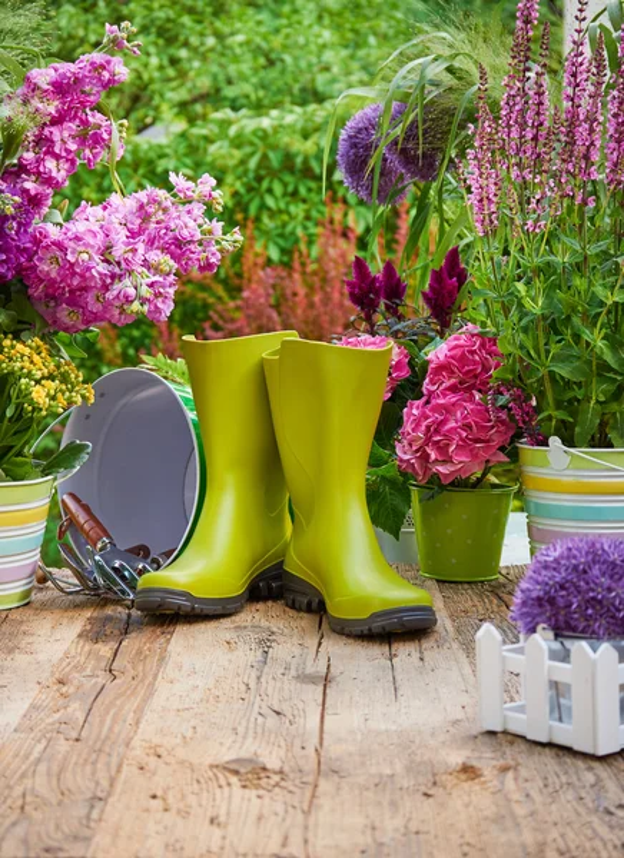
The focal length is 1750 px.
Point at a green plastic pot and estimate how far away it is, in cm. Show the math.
Position in the image: (461, 531)
Opposite edges: (422, 574), (504, 486)
Apparent size = sqrt((504 - 422)^2 + (574 - 486)^2) = 120 px
Actual size ≈ 13.2 cm
Distance = focal length * actual size / apparent size = 1750 * 13.2 / 120 = 192.5 cm
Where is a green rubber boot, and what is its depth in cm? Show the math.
Position in the image: (337, 489)
Opposite edges: (311, 343), (362, 632)
Apparent size = sqrt((362 - 311)^2 + (632 - 343)^2) = 293 px
Actual size ≈ 29.6 cm
Distance = focal length * actual size / apparent size = 1750 * 29.6 / 293 = 176.8 cm
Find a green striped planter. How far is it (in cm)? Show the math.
Position in the image: (139, 461)
Opposite edges: (128, 369), (153, 552)
Apparent size = sqrt((153 - 128)^2 + (552 - 369)^2) = 185 px
Actual size ≈ 21.8 cm
Distance = focal length * actual size / apparent size = 1750 * 21.8 / 185 = 206.2 cm
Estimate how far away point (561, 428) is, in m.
1.802
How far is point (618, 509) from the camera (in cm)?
177.1
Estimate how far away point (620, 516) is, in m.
1.771
